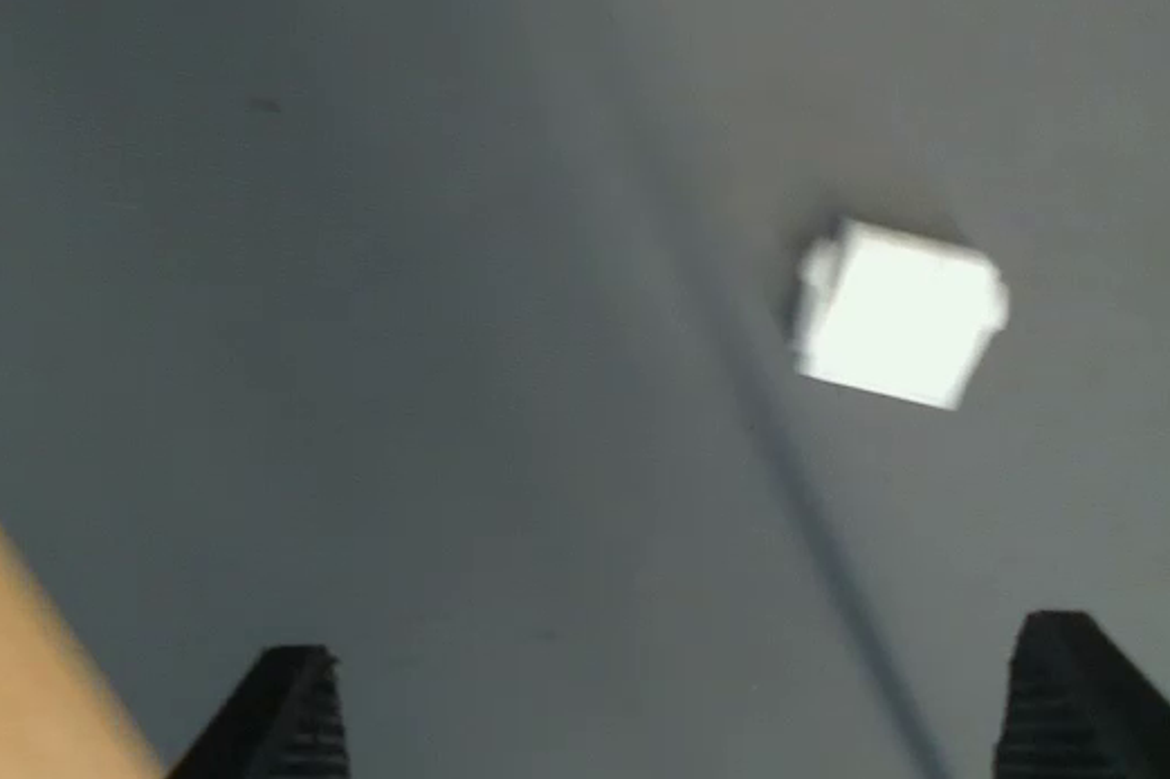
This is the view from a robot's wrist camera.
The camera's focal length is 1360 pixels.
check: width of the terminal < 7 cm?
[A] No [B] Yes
[B]
